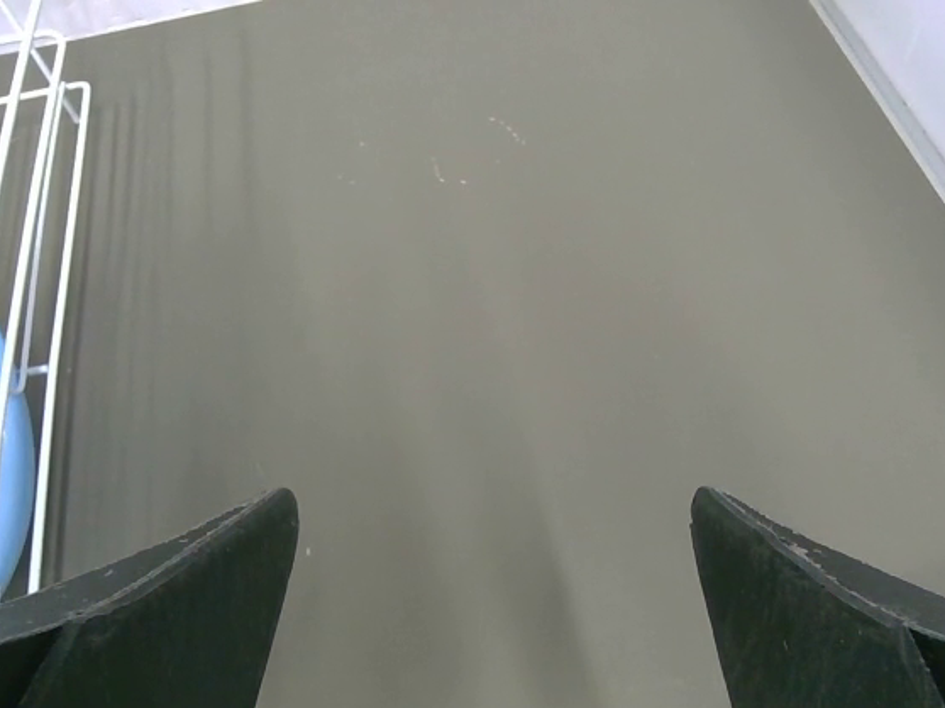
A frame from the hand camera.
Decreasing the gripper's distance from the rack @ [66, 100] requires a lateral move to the left.
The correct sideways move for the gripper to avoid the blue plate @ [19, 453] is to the right.
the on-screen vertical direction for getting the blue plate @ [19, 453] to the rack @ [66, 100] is up
